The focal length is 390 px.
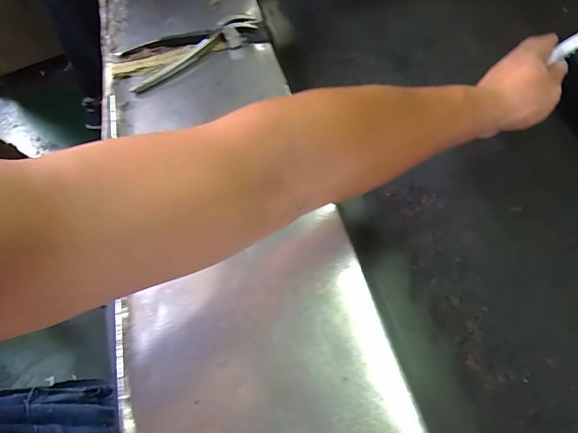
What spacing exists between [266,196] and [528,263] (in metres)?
0.310

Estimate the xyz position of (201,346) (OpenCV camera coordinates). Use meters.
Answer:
(-0.076, 0.113, 0.336)

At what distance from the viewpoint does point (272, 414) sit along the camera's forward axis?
307 mm

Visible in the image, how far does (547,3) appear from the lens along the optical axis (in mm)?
609

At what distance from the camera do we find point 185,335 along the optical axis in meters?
0.340

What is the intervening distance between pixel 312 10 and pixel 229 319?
0.505 metres

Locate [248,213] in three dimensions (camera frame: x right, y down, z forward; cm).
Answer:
(-2.6, -0.2, 24.3)

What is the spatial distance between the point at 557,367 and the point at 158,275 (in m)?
0.353

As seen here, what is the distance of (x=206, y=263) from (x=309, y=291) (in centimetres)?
13.1

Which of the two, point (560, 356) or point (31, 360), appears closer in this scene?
point (560, 356)

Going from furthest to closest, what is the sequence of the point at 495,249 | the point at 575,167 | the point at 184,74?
the point at 184,74 > the point at 575,167 > the point at 495,249

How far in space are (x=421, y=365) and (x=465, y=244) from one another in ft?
0.460

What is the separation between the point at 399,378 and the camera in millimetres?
318

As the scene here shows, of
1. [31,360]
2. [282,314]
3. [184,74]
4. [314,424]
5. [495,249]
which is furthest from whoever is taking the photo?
[31,360]

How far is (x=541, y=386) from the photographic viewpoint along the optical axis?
346mm

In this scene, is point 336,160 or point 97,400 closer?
point 336,160

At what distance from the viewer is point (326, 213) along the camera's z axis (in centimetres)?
44.8

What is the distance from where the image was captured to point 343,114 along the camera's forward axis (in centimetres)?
27.0

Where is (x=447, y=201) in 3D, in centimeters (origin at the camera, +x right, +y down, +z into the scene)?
(17.9, -1.8, 44.5)

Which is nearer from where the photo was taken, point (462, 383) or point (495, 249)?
point (462, 383)

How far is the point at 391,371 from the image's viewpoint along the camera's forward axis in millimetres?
320

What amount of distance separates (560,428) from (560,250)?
0.561 feet

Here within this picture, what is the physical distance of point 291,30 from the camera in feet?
2.053
